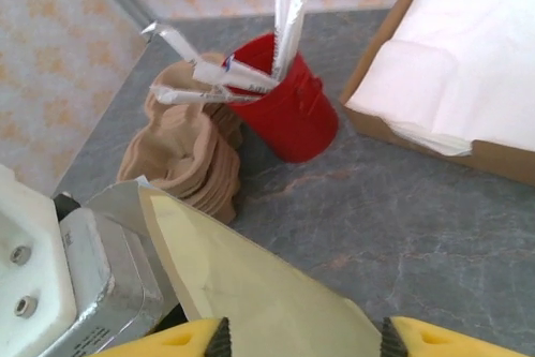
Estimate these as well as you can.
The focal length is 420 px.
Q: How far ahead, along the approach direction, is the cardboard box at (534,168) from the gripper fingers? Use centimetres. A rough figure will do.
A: 24 centimeters.
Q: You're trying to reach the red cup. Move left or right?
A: Left.
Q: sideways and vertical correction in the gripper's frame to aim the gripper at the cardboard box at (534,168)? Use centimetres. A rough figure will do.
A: Right 19 centimeters / down 7 centimeters.
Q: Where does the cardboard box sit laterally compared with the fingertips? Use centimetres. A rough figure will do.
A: Right 19 centimeters.
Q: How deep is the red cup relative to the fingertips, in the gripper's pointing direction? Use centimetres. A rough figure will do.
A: 35 centimeters.
